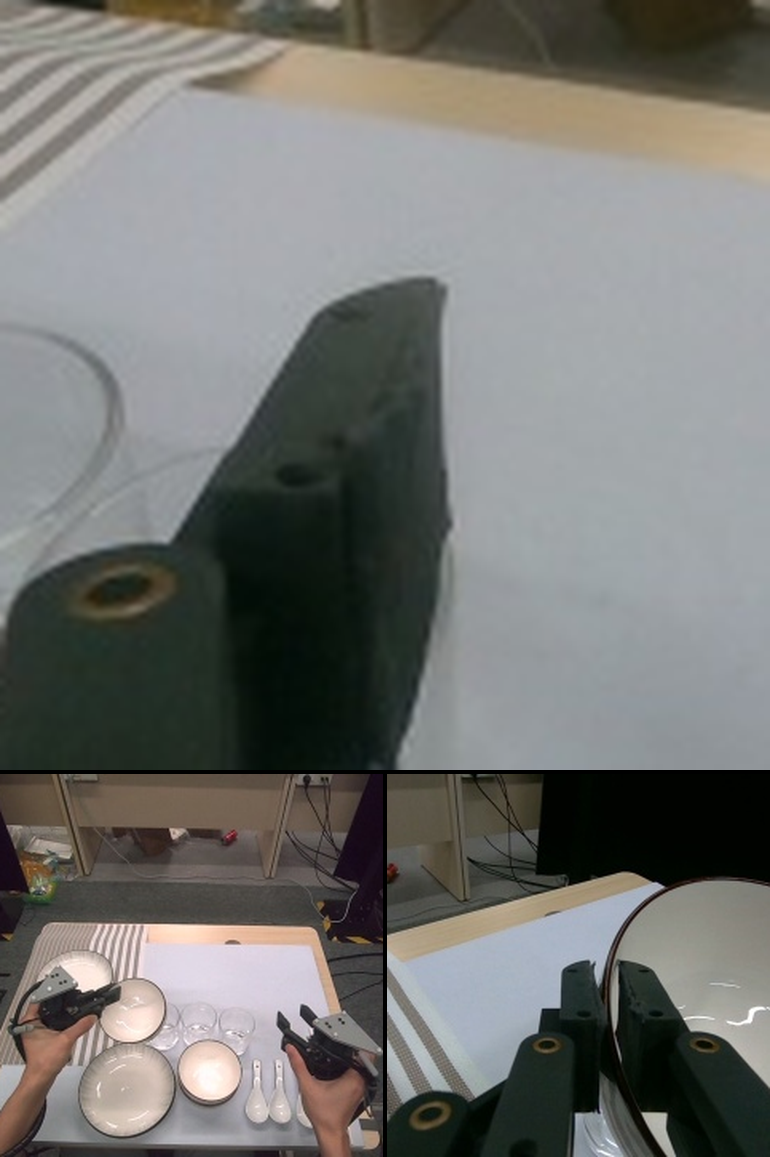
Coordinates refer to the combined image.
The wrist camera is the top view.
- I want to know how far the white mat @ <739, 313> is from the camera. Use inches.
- about 15.4 inches
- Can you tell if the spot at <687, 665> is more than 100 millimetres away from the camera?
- yes
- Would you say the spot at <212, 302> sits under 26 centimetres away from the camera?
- no
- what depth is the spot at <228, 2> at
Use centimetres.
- about 210.8 centimetres
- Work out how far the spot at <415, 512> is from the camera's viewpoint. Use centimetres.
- about 8.9 centimetres
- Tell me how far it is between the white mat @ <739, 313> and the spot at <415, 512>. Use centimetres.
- about 32.3 centimetres
